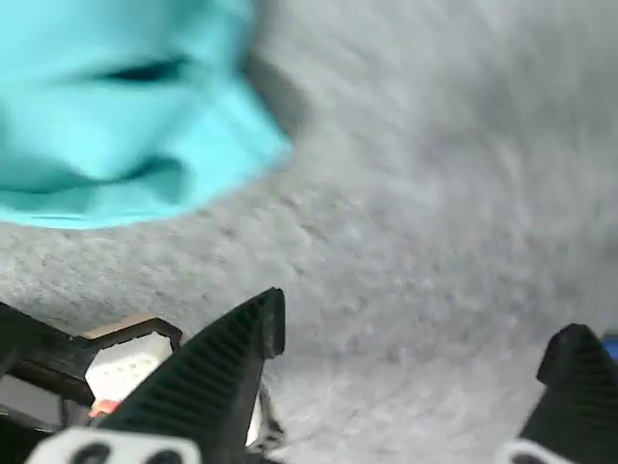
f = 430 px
Input: How far is the surface at (501, 329) from me, looking through this camera?
Output: 208 mm.
Input: Which is farther out, the surface at (320, 289) or the surface at (543, 44)?
Output: The surface at (320, 289) is further.
Input: Which sits closer to the camera, the surface at (466, 15) or the surface at (520, 238), in this frame?
Output: The surface at (466, 15), I think.
Input: checking depth order, the surface at (517, 120) or the surface at (159, 355) nearer the camera?
Output: The surface at (517, 120) is nearer.
Input: How far are the surface at (543, 44) and the surface at (159, 355) from each other?
Output: My estimate is 224 mm.
